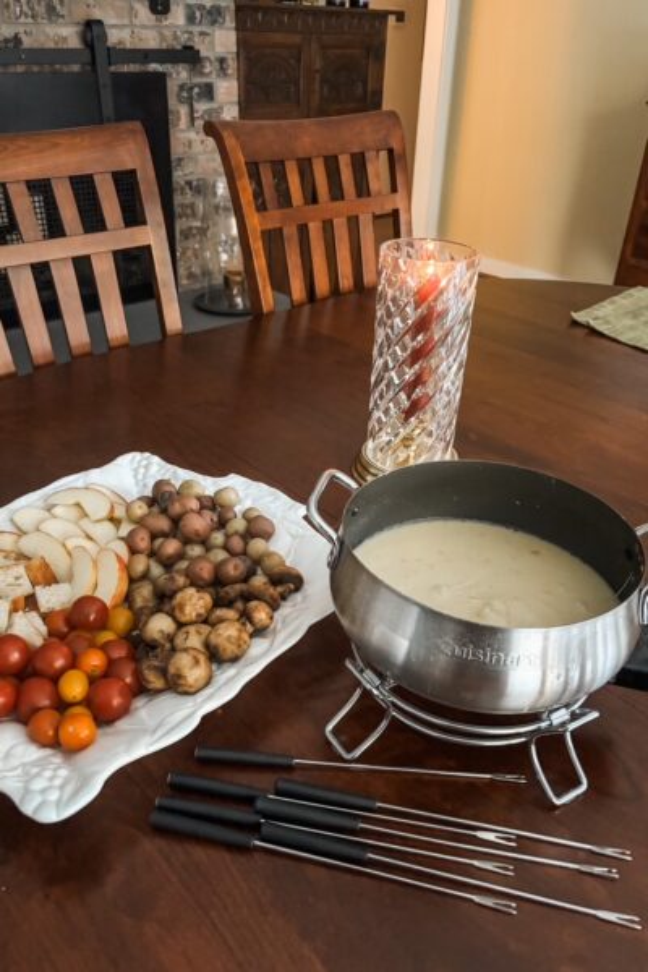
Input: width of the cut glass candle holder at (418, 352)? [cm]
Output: 7.4 centimeters
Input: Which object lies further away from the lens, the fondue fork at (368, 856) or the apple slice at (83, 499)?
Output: the apple slice
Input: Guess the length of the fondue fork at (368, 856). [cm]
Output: 23.2 centimeters
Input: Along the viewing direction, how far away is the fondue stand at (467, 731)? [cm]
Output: 81.1 centimeters
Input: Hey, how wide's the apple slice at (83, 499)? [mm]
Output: 22 millimeters
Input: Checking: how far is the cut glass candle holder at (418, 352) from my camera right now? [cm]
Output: 104.5 centimeters
